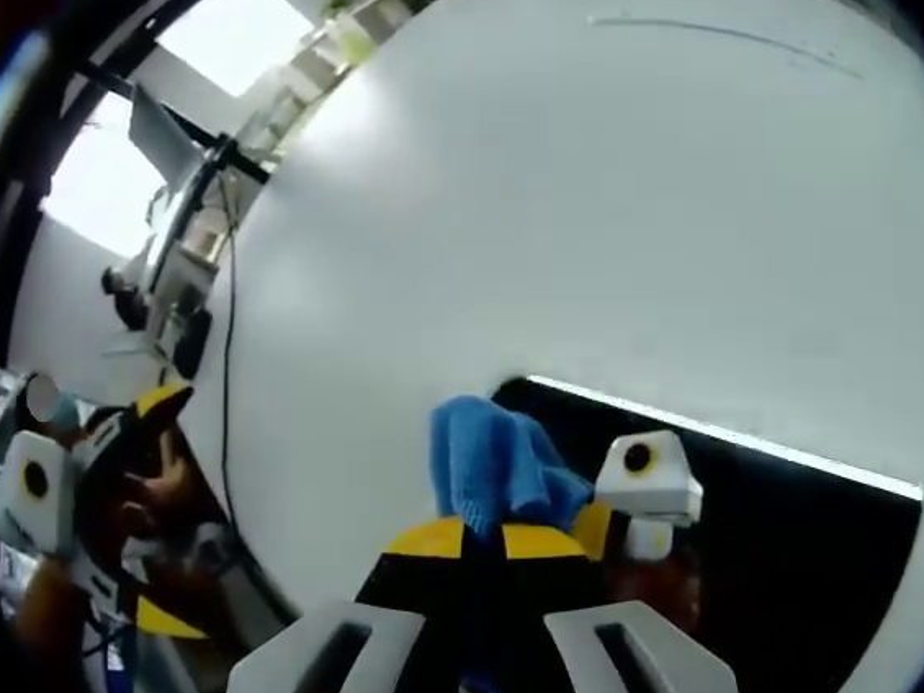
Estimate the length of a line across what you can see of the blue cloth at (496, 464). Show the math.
Actual span ≈ 4.6 cm
Endpoints: (432, 471), (561, 458)
Apparent span = √((561 - 432)² + (471 - 458)²) = 130 px
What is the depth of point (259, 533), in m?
0.214
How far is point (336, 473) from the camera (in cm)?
18.7
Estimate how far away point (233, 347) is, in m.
0.306
